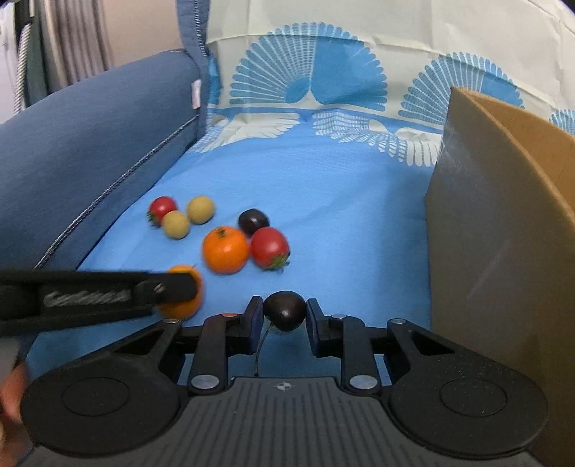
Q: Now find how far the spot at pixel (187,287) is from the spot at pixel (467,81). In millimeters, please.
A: 516 mm
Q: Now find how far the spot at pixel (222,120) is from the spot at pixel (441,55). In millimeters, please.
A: 420 mm
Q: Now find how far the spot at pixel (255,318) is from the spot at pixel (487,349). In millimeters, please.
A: 109 mm
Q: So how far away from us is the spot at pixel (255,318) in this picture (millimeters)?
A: 110 mm
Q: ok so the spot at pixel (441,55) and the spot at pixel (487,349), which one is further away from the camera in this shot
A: the spot at pixel (441,55)
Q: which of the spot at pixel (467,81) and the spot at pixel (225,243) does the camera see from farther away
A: the spot at pixel (467,81)
